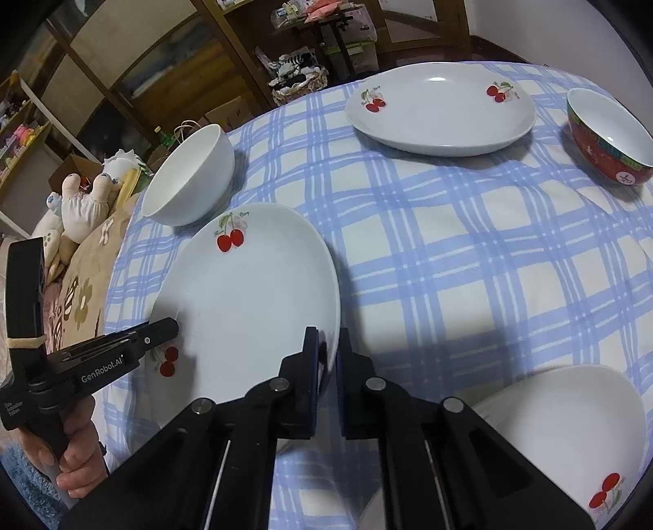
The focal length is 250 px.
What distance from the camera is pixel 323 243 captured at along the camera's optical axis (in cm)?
13.0

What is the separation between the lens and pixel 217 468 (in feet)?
0.169

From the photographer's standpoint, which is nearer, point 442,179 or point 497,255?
point 497,255

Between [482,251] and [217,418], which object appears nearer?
[217,418]

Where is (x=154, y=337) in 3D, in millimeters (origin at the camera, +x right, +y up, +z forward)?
(-133, -52, 158)

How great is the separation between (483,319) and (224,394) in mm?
168

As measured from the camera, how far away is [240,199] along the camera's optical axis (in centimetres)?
23.4

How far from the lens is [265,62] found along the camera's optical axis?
91.5 centimetres

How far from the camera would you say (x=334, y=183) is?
0.184 meters

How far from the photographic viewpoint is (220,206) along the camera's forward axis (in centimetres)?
25.3

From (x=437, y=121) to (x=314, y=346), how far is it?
0.222 metres

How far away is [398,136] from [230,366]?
9.07 inches

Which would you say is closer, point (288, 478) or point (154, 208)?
point (288, 478)

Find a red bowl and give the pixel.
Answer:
(608,139)

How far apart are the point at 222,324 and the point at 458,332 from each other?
15.6 centimetres

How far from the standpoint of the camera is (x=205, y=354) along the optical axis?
166 mm

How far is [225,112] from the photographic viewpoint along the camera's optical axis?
88.5 centimetres

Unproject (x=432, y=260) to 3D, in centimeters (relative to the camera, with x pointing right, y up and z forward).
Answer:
(6.1, 0.6, 13.6)
